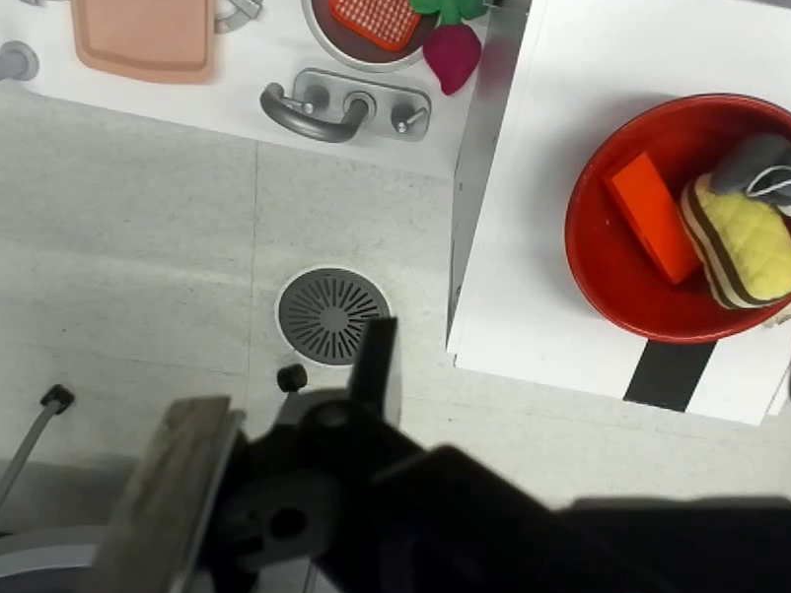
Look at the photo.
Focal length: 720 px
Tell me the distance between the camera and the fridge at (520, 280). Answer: 0.508 m
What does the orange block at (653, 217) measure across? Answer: 0.033 m
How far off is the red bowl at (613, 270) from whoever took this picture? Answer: 0.488 m
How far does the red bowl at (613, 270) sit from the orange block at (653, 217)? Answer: 0.047 m
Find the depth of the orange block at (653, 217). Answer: 0.463 m
